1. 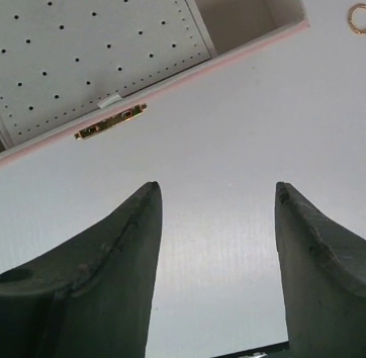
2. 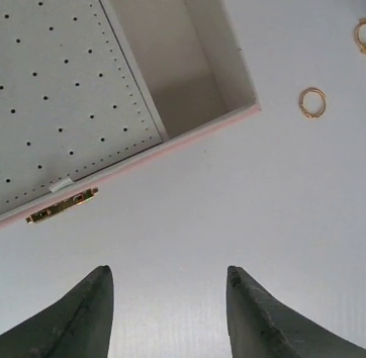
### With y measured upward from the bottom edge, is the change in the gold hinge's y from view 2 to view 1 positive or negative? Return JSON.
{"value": "positive"}

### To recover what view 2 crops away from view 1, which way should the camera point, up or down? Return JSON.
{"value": "down"}

